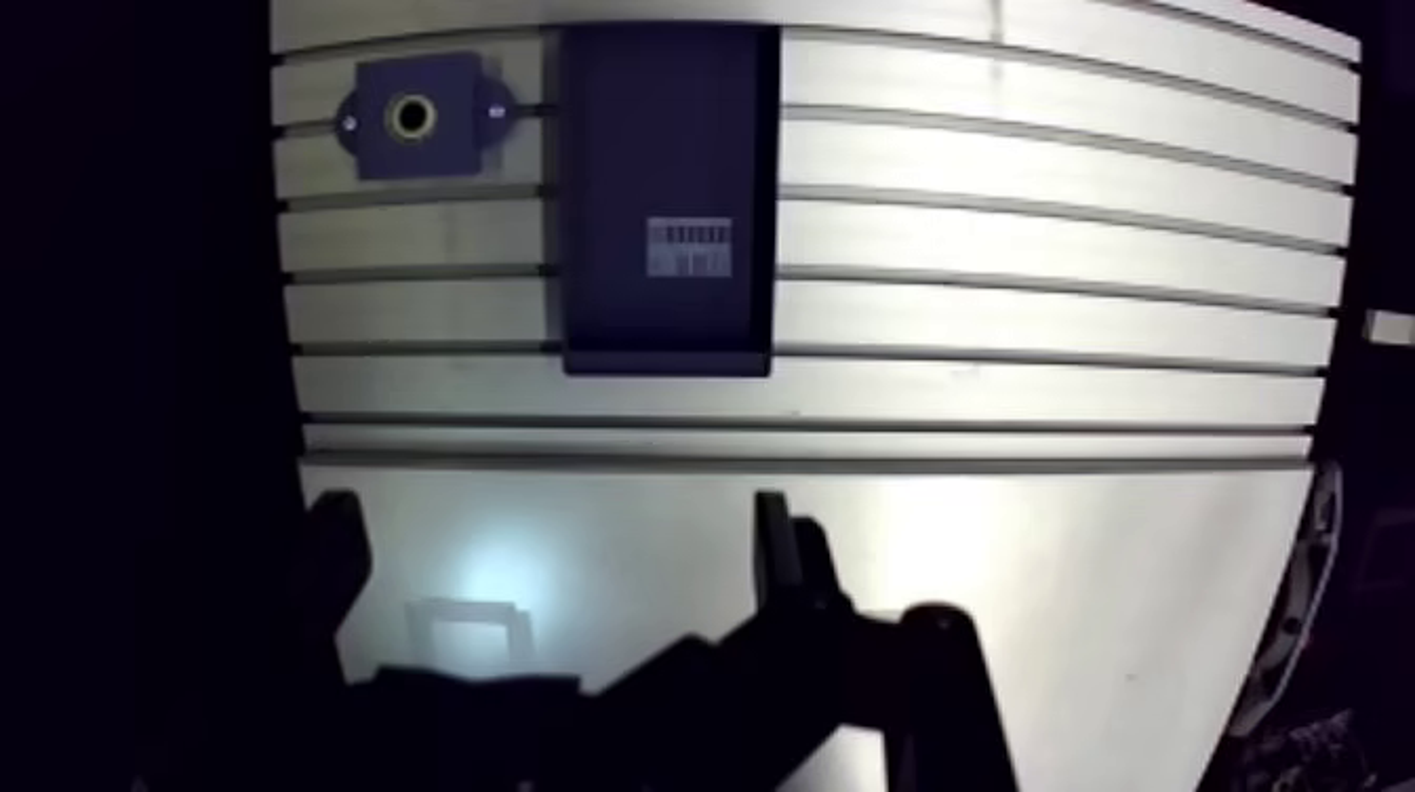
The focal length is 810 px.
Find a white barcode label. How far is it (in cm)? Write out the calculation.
Location: (689, 241)
Opposite edges: (647, 247), (729, 247)
Span in pixels = 729 - 647 = 82 px
Real span: about 5.0 cm
Distance from the camera = focal length * real span / span in pixels = 810 * 5.0 / 82 = 49.4 cm
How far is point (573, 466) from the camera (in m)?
0.529
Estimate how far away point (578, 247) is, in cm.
48.2
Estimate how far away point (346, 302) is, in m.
0.498
